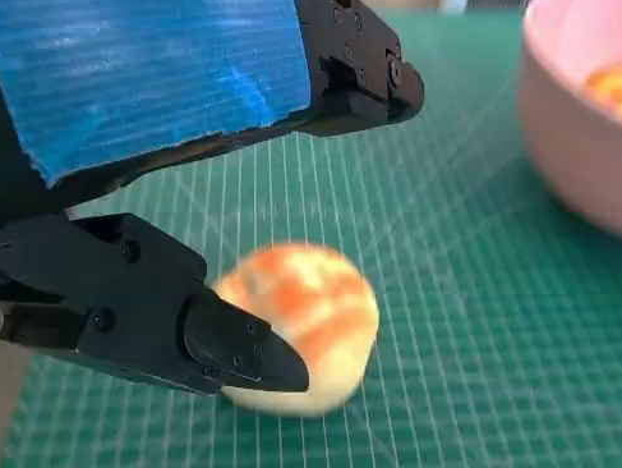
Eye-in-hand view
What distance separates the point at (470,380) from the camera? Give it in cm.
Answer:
22.6
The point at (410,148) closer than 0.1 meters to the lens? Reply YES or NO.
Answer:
NO
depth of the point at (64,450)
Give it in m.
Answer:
0.199
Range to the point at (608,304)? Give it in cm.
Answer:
25.6
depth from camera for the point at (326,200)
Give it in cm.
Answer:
30.1
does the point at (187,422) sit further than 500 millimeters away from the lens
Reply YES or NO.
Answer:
NO
